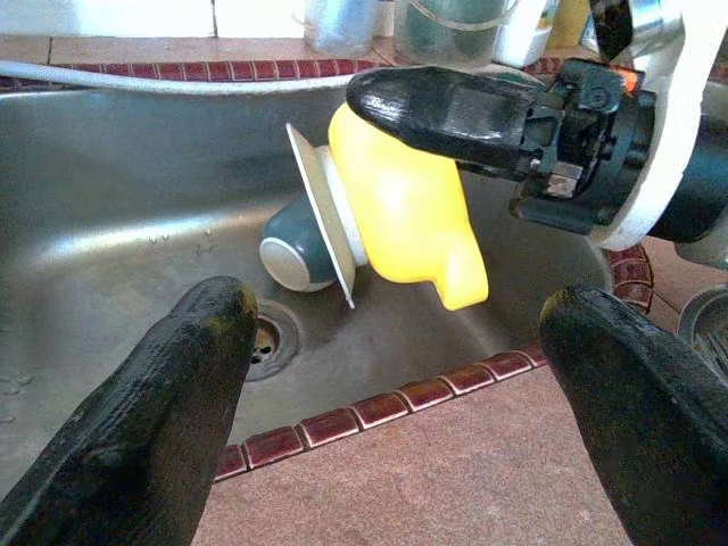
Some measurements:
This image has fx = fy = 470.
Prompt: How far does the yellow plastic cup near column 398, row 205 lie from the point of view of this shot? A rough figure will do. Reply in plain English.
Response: It's 8 inches away.

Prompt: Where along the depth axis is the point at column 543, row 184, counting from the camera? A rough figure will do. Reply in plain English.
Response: The depth is 6 inches.

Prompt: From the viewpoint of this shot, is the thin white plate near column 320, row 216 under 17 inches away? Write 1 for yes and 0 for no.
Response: 1

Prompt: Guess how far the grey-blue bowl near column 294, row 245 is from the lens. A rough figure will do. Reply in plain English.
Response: About 15 inches from the camera.

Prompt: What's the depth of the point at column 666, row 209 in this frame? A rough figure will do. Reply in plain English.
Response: Approximately 6 inches.

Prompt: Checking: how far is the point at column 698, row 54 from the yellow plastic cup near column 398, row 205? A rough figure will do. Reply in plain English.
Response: Just about 5 inches.

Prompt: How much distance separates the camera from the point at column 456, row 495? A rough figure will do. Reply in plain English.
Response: I'd estimate 6 inches.

